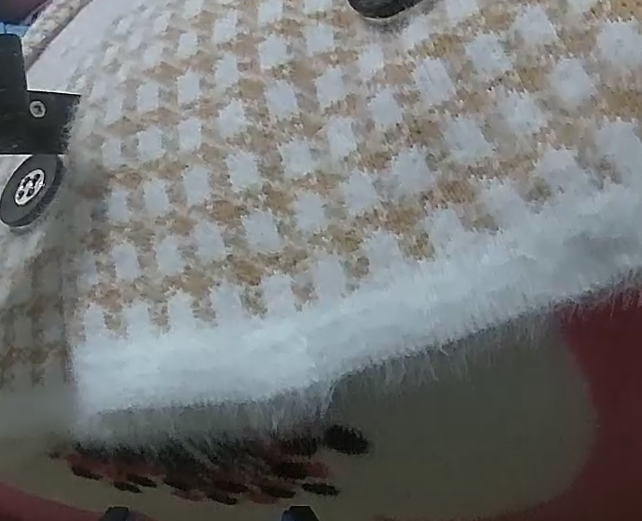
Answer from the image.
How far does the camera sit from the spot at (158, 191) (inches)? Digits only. 6.4
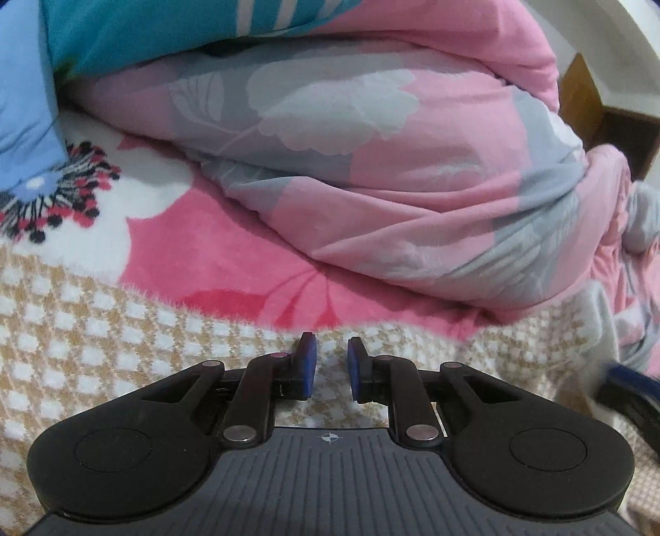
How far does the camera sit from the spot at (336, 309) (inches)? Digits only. 7.7
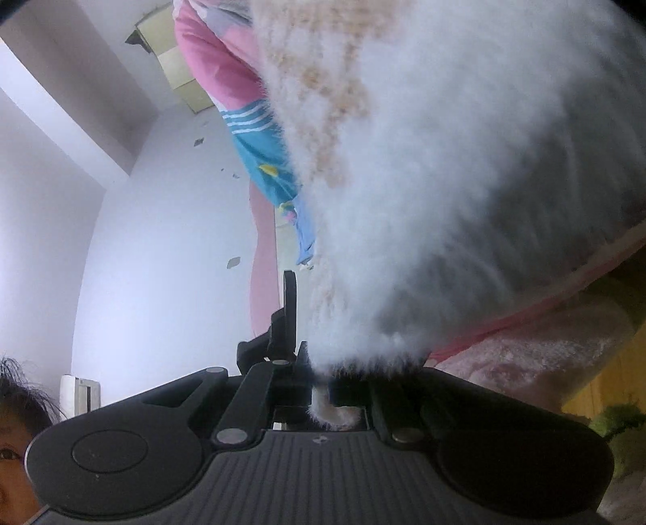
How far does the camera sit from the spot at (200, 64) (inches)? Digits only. 21.5
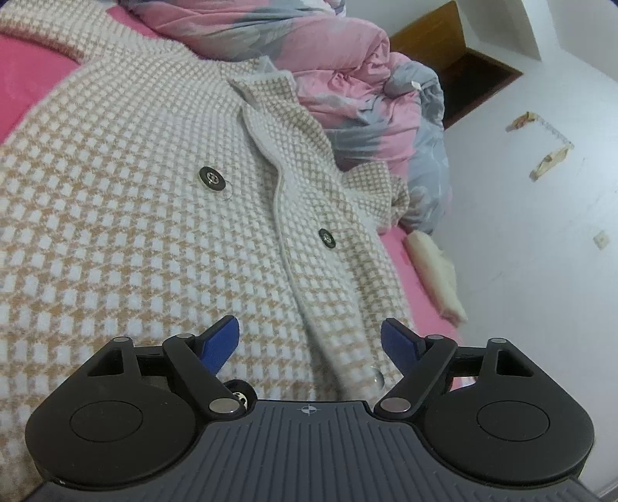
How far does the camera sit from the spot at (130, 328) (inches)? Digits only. 4.6
